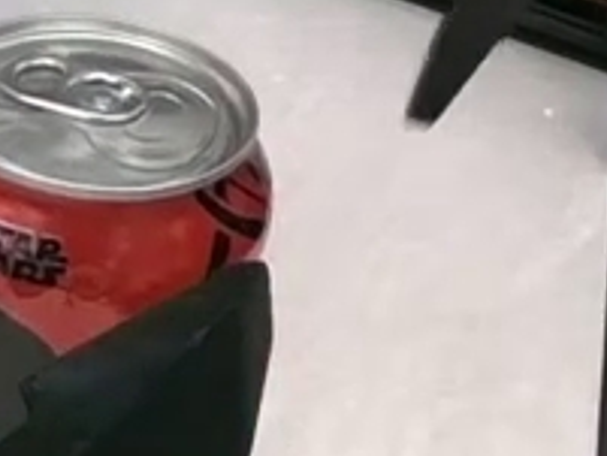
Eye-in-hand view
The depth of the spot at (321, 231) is 0.359m.
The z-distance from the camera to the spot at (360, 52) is 0.468m.
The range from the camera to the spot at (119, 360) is 0.084m.
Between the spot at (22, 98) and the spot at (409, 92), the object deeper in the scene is the spot at (409, 92).
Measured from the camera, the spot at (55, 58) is 0.170m away.
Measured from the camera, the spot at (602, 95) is 0.488m away.
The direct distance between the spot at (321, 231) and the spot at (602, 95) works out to 0.208m.
